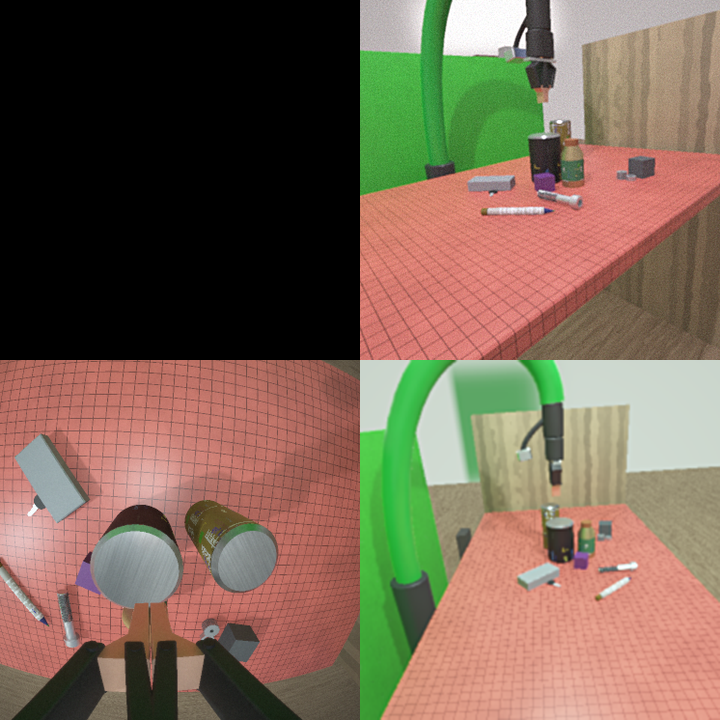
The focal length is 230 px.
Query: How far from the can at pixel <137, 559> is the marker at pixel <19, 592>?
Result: around 22.9 centimetres
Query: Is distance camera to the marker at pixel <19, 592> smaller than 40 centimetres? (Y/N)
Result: Y
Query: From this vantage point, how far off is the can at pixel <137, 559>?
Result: around 17.2 centimetres
